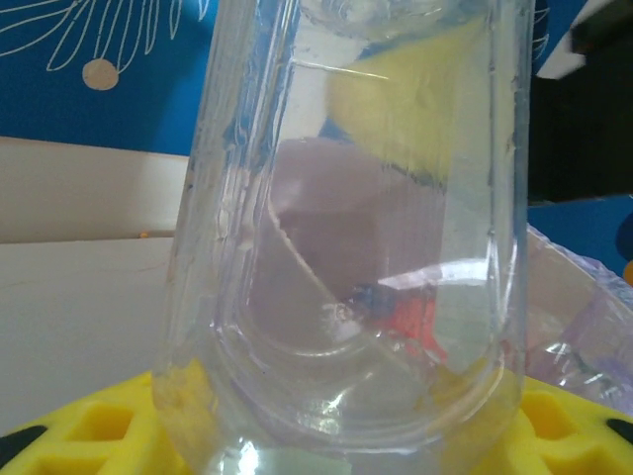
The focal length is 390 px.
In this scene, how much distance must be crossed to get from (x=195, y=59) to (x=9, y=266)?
32.3cm

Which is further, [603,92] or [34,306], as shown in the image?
[34,306]

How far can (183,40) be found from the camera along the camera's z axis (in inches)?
17.87

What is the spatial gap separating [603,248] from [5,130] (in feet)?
2.758

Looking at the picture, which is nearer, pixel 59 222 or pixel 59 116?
pixel 59 116

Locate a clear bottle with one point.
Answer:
(346, 247)

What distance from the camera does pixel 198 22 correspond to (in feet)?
1.480

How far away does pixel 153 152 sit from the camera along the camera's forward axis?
0.522 metres

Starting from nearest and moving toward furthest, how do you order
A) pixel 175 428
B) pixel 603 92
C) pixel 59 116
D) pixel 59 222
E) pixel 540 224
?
pixel 175 428 → pixel 603 92 → pixel 59 116 → pixel 59 222 → pixel 540 224

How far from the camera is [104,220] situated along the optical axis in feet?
1.769

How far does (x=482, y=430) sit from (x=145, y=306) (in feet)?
1.566

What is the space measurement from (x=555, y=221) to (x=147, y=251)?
67.4cm

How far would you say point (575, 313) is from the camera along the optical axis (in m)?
0.281

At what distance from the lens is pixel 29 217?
0.476m

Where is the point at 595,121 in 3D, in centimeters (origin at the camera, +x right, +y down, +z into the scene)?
(8.4, -3.5, 11.5)

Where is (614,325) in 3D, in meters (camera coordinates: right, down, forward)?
(0.196, 0.058, 0.254)

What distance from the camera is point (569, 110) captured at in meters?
0.125

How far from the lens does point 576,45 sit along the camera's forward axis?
12.6 centimetres
